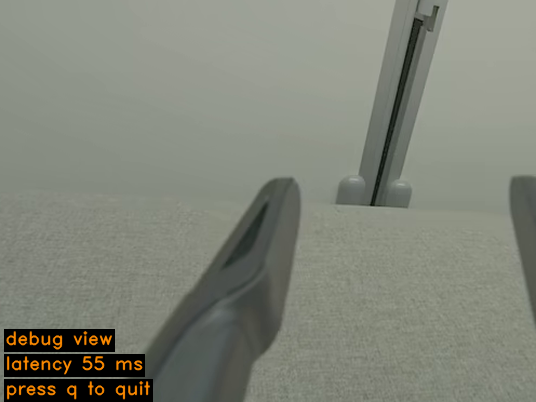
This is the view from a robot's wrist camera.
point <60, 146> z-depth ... 72.6 centimeters
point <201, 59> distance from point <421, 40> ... 28.1 centimeters
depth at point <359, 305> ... 32.0 centimeters
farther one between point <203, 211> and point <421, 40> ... point <421, 40>
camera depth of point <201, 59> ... 67.4 centimeters
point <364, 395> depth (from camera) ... 26.1 centimeters
